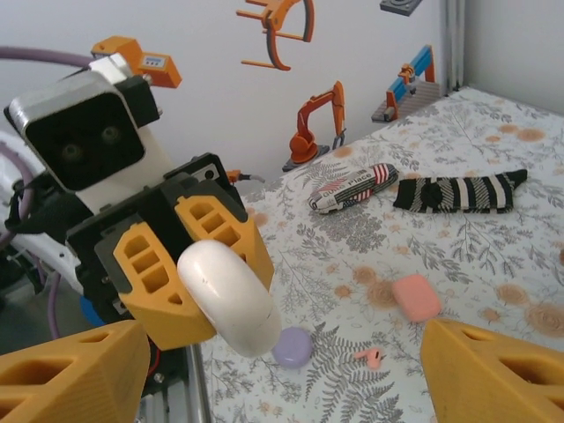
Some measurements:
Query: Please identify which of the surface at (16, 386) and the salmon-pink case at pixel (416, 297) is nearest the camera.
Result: the surface at (16, 386)
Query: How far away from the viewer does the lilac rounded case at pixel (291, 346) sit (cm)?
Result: 41.8 cm
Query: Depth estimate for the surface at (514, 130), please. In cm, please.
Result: 61.5 cm
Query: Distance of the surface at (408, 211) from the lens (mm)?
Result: 549 mm
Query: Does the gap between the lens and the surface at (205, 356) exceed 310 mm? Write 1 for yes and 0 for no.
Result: 1
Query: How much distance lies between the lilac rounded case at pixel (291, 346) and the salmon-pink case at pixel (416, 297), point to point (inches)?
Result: 6.3 in
